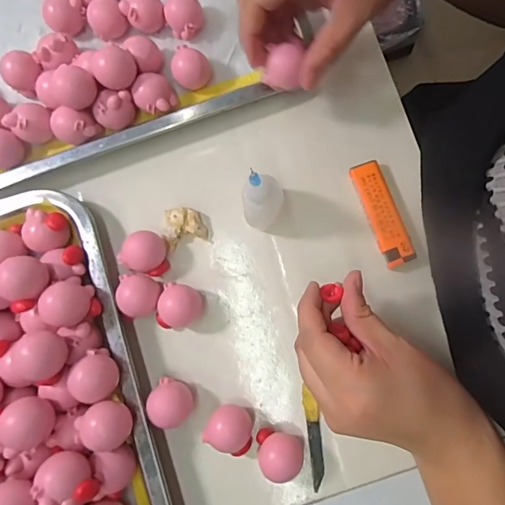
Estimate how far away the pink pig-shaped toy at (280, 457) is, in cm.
28.6
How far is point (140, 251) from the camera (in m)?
0.301
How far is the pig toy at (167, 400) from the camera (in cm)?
29.2
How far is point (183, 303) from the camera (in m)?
0.294
